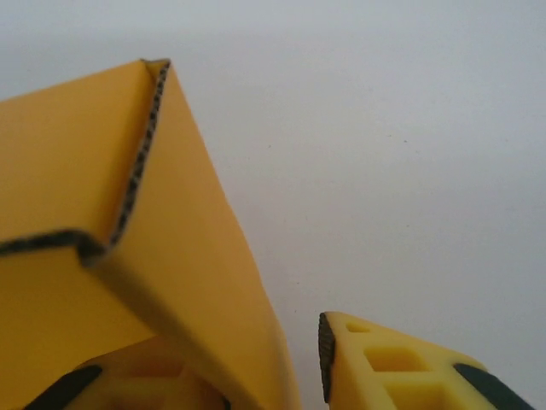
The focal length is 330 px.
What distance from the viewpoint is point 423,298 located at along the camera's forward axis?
0.15 meters

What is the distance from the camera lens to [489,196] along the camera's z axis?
17.1 cm

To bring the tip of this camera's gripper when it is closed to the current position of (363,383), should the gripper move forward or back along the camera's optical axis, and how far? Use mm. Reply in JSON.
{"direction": "back", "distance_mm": 35}

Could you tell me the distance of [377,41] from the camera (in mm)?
210

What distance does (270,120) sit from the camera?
18.3 centimetres

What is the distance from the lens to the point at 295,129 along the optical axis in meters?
0.18

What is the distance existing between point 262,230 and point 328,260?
0.112ft

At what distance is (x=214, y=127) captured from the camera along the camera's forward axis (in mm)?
179

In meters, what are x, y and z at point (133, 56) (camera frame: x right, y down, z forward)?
(-0.084, -0.087, 0.196)

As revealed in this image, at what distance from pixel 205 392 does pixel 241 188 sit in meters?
0.11

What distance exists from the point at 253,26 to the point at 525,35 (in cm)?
17.9

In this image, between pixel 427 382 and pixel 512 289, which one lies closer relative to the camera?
pixel 427 382

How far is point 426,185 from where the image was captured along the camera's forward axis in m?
0.17

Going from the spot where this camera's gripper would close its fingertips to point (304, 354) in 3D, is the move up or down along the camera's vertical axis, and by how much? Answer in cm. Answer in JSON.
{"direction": "down", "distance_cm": 2.7}

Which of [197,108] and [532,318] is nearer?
[532,318]

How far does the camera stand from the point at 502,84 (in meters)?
0.20

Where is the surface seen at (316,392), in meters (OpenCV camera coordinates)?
(0.016, 0.075, 0.132)

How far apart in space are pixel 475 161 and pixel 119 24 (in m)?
0.23

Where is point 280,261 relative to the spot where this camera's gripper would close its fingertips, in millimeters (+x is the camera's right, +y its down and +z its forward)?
(1, -9, 59)

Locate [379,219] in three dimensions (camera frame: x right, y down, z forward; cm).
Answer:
(5.1, 0.7, 16.3)

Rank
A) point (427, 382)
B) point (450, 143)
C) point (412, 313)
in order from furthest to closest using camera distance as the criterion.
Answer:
1. point (450, 143)
2. point (412, 313)
3. point (427, 382)

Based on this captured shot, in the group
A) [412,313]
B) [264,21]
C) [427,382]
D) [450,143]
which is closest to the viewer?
[427,382]

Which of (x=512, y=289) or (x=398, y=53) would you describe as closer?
(x=512, y=289)

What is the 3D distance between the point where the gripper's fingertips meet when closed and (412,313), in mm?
81

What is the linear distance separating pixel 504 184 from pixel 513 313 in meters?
0.07

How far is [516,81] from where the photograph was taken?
0.20 metres

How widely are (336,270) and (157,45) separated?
0.17m
